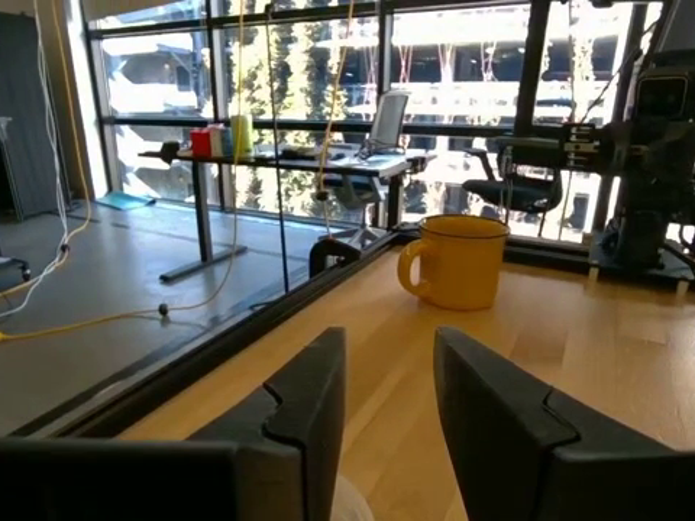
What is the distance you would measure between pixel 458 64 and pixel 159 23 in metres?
2.595

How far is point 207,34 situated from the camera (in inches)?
147.93

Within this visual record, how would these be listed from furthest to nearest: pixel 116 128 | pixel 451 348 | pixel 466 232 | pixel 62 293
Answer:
1. pixel 116 128
2. pixel 62 293
3. pixel 466 232
4. pixel 451 348

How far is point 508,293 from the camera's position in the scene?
0.630 m

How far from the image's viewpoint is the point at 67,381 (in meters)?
1.843

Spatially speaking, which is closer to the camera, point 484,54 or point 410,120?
point 484,54

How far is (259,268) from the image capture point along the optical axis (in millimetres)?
3102

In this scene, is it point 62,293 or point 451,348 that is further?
point 62,293

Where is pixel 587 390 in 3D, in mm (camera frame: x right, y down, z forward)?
(213, 115, 420)

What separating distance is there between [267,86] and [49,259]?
2.047 m

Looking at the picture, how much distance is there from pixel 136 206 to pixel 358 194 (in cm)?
276.9

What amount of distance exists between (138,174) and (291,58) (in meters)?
2.056

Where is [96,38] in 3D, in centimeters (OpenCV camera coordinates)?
(-233.3, -206.3, 426.5)

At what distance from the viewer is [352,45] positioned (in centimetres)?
332.2

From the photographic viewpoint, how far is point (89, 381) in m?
1.846

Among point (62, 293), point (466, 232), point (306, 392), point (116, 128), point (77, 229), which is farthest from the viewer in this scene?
point (116, 128)

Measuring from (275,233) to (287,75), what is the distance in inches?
48.39

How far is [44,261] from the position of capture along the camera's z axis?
3.133 m

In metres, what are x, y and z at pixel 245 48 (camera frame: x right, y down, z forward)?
(-0.807, -1.672, 3.677)

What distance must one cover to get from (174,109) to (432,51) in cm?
237.5

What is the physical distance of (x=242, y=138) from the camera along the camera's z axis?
8.238ft

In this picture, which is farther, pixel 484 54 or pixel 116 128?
pixel 116 128

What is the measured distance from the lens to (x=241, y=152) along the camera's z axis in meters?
2.483
